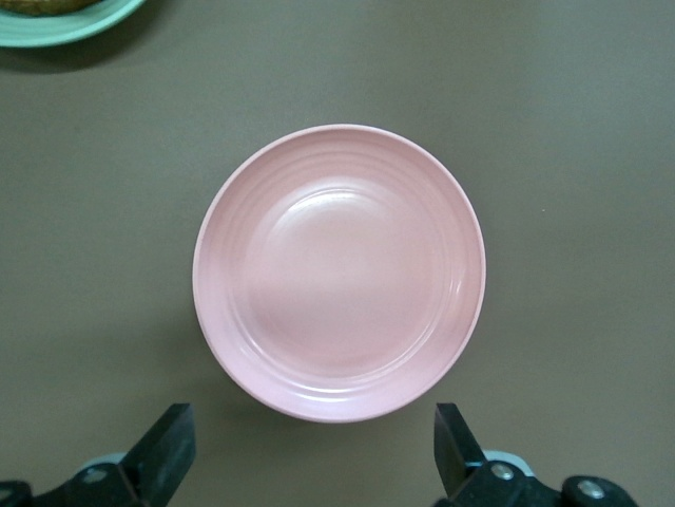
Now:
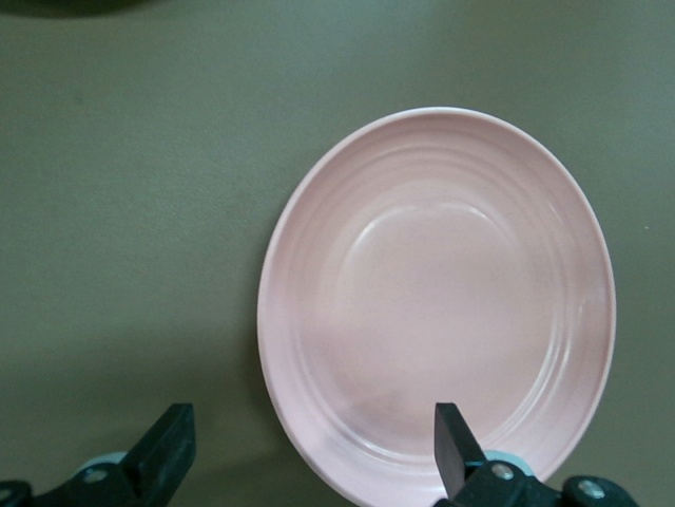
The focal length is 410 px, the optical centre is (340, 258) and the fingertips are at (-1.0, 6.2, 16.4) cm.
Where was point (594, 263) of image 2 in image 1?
[472, 243]
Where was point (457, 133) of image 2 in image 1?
[359, 142]
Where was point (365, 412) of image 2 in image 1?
[281, 345]
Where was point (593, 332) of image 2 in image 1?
[468, 294]
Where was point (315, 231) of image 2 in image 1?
[242, 218]
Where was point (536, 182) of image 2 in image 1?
[427, 178]
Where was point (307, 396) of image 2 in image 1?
[238, 336]
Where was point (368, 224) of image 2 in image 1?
[286, 211]
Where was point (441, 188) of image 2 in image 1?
[349, 182]
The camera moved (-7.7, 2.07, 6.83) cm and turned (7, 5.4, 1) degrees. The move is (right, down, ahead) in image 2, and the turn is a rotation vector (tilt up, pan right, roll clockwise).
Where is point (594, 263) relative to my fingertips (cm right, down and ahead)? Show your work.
Match in image 1: (472, 243)
Lens distortion: small
Corrected for the turn = (472, 243) rotated by (-7, -5.4, -1) degrees = (431, 291)
Disparity in x = 431 - 594 = -163 px
Pixels from centre = 431 - 340 = 91 px
Depth = (focal length * move right - pixels from centre * move ahead) / disparity = (410 * (-7.7) - 91 * 6.83) / (-163) = (-3157 - 621.53) / (-163) = -3778.53 / (-163) = 23.2 cm
Right of the camera = (x - centre x) * depth / focal length = (594 - 340) * 23.2 / 410 = 14.4 cm
Down from the camera = (y - centre y) * depth / focal length = (263 - 258) * 23.2 / 410 = 0.3 cm
Offset = (right, down, depth) - fingertips = (14.4, 0.3, 23.2) - (-1.0, 6.2, 16.4) = (15.4, -5.9, 6.8) cm
Would the fingertips close on that exact spot? no
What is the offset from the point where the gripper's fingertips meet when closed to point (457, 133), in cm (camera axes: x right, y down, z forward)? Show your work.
Match in image 1: (359, 142)
Lens distortion: small
Corrected for the turn = (359, 142) rotated by (-7, -5.4, -1) degrees = (319, 195)
Disparity in x = 319 - 457 = -138 px
Pixels from centre = 319 - 340 = -21 px
Depth = (focal length * move right - pixels from centre * move ahead) / disparity = (410 * (-7.7) - (-21) * 6.83) / (-138) = (-3157 - (-143.43)) / (-138) = -3013.57 / (-138) = 21.8 cm
Right of the camera = (x - centre x) * depth / focal length = (457 - 340) * 21.8 / 410 = 6.2 cm
Down from the camera = (y - centre y) * depth / focal length = (133 - 258) * 21.8 / 410 = -6.6 cm
Offset = (right, down, depth) - fingertips = (6.2, -6.6, 21.8) - (-1.0, 6.2, 16.4) = (7.2, -12.8, 5.4) cm
Would the fingertips close on that exact spot? no
